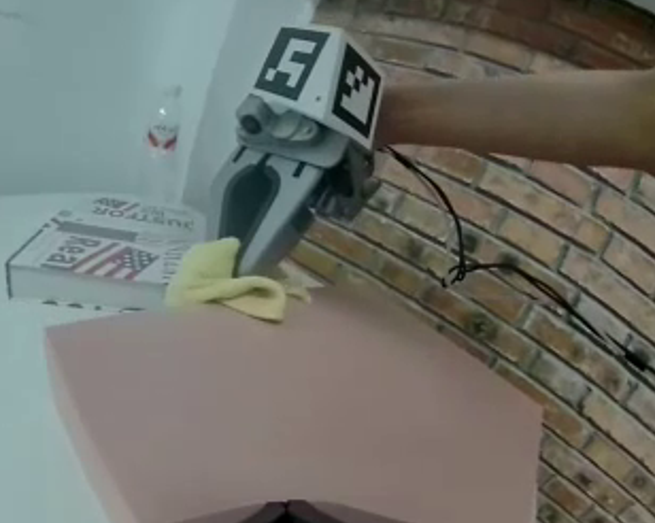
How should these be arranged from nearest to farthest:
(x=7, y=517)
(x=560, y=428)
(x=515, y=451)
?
1. (x=7, y=517)
2. (x=515, y=451)
3. (x=560, y=428)

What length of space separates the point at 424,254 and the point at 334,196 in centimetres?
38.7

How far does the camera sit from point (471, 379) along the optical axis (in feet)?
0.790

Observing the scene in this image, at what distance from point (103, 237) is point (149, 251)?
0.058 m

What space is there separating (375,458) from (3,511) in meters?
0.185

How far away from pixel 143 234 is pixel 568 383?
713 millimetres

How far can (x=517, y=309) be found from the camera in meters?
0.550

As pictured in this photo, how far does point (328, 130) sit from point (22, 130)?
0.571 meters

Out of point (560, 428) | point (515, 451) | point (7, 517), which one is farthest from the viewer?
point (560, 428)

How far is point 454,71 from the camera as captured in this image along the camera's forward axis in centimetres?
59.6

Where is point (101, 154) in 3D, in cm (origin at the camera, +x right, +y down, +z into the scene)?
(-41.8, -23.0, 53.9)

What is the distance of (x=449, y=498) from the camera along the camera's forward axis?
0.422 feet

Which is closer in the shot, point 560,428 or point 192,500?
point 192,500

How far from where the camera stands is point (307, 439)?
13.2cm

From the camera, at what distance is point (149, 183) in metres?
0.597

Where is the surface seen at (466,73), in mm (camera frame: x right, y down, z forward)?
(262, -361, 585)

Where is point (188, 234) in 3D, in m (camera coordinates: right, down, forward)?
(-0.174, -0.039, 0.392)

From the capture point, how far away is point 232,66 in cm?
65.0

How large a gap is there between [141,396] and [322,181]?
0.643 feet

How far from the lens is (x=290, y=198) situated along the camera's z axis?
0.798 ft

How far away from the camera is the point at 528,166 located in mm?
543

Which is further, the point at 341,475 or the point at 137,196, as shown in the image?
the point at 137,196
